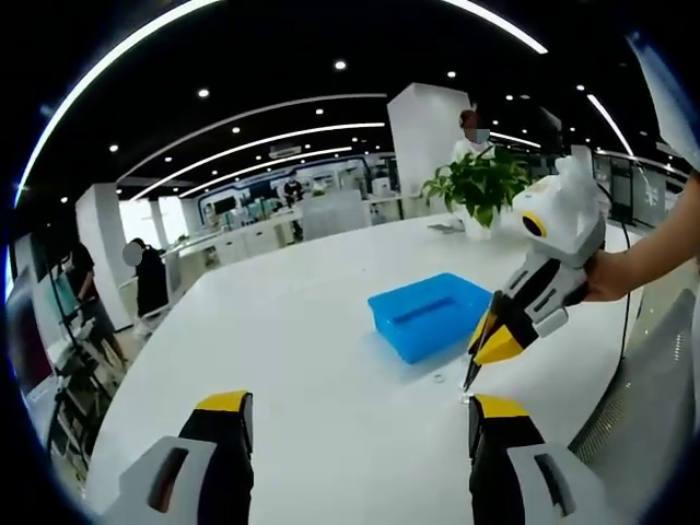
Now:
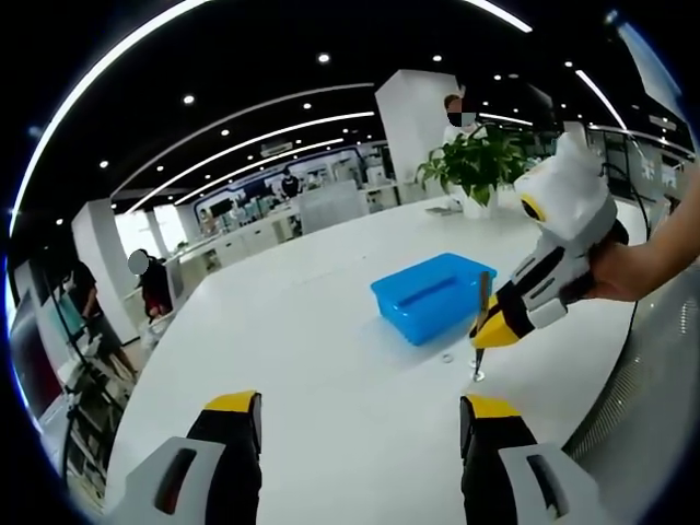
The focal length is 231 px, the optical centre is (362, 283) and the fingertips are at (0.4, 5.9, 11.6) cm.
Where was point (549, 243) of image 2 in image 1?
[541, 256]
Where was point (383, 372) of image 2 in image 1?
[375, 387]
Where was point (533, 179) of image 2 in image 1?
[536, 197]
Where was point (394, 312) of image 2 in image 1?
[389, 328]
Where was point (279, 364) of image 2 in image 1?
[272, 367]
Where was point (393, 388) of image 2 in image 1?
[384, 403]
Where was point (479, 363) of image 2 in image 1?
[468, 386]
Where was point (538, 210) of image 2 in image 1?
[540, 225]
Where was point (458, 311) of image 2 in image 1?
[452, 332]
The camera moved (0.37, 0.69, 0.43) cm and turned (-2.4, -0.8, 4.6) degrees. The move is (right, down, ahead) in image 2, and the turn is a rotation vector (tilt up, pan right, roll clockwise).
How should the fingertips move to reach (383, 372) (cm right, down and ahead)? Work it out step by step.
Same point in image 1: (375, 387)
Lens distortion: small
Corrected for the turn = (375, 387) rotated by (2.4, 0.8, -4.6) degrees = (386, 374)
Shift in x = 386 - 383 = 3 px, too small to triangulate
Depth ≈ 27.3 cm
Right of the camera ≈ 2.6 cm
Down from the camera ≈ 11.1 cm
From the fingertips = (right, down, depth) - fingertips = (2.6, 11.1, 27.3) - (0.4, 5.9, 11.6) = (2.2, 5.2, 15.7) cm
Would closing now pinch that exact spot? no
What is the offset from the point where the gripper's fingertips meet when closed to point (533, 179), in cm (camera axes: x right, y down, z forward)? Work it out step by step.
Same point in image 1: (536, 197)
Lens distortion: too large to triangulate
Depth ≈ 12.4 cm
Right of the camera ≈ 12.6 cm
Down from the camera ≈ -7.7 cm
From the fingertips = (right, down, depth) - fingertips = (12.6, -7.7, 12.4) - (0.4, 5.9, 11.6) = (12.2, -13.6, 0.8) cm
Would closing now pinch that exact spot? no
